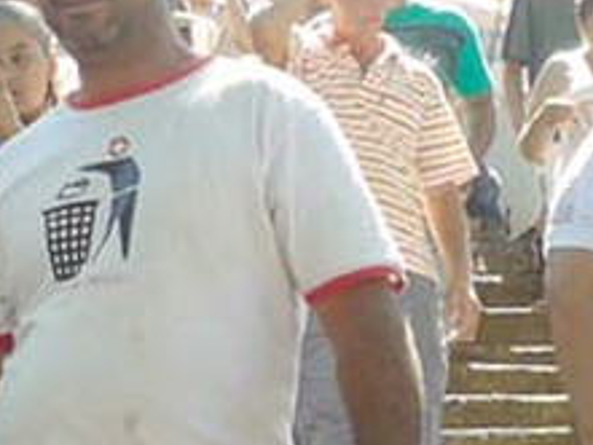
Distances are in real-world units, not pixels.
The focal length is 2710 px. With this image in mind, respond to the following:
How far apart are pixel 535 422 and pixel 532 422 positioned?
0.5 inches

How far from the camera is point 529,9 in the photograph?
1177 cm

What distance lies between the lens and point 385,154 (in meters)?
7.51

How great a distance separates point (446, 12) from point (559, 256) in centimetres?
364

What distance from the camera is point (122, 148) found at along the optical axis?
383cm

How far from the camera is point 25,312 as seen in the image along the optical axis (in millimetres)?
3931

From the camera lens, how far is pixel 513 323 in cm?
1059

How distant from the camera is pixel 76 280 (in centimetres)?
382

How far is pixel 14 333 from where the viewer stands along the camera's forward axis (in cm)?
400

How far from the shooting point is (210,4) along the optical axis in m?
12.9

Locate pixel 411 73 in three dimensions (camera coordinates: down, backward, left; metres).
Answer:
(-0.42, -7.67, -0.33)

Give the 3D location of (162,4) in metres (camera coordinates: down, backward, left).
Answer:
(-0.32, -3.98, 0.20)

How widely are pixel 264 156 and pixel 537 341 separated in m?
6.78

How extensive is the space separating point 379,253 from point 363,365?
0.16 metres

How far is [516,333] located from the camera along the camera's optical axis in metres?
10.6

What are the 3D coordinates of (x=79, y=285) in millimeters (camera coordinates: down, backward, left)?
(89, -3815, 306)
